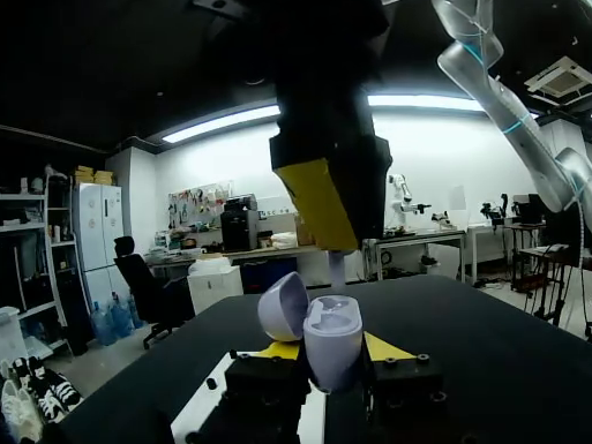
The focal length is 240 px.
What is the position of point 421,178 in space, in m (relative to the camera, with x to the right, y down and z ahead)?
(1.645, -0.618, 2.902)

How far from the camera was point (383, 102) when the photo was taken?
8.906 feet

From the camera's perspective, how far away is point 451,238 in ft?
6.66

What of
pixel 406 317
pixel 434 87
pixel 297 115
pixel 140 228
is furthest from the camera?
pixel 140 228

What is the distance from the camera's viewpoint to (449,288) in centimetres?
48.1

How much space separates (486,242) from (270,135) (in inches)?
136.55

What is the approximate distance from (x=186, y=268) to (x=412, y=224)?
10.139 feet

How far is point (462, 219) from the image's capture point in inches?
89.16

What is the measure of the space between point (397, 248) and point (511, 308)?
9.034 feet

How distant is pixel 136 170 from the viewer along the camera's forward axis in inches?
126.43

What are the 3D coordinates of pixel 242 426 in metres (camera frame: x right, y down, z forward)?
(-0.018, 0.056, 0.050)

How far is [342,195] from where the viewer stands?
8.2cm

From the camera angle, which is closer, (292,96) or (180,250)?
(292,96)

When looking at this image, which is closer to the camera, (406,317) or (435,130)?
(406,317)

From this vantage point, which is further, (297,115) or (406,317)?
(406,317)

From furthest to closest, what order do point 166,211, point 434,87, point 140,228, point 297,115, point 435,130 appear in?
point 166,211
point 140,228
point 435,130
point 434,87
point 297,115

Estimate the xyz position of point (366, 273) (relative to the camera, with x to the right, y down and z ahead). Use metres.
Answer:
(0.858, 0.637, 2.857)

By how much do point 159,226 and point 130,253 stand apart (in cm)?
200.6

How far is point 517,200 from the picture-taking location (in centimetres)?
253.4

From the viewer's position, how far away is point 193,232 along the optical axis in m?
3.38

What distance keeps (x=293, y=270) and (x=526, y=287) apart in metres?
2.80

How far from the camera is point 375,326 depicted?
0.38 m

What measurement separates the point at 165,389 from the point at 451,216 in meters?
2.81
